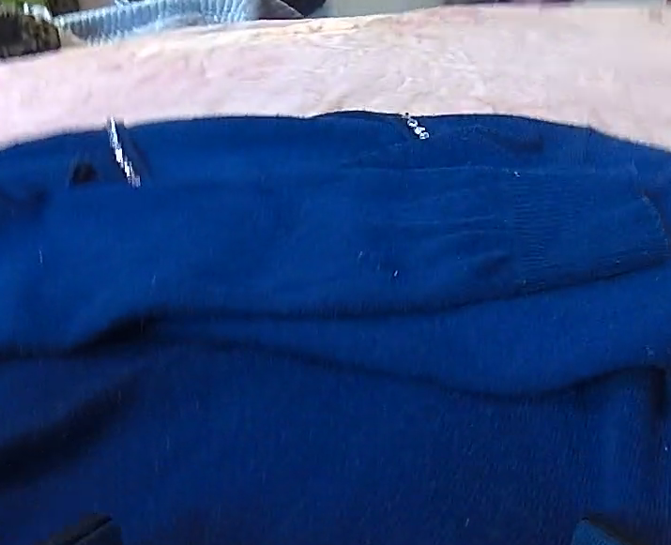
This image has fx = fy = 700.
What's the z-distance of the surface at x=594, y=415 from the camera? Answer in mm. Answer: Close to 168 mm.
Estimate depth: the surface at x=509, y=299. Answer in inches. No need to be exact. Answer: I'd say 8 in.
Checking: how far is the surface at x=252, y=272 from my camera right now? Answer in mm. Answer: That's 232 mm.
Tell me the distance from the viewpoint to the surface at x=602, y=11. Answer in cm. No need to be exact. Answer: 64 cm, roughly.
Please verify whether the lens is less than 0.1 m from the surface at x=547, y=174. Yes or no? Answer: no
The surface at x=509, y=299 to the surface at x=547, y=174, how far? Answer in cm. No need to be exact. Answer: Somewhere around 7 cm.
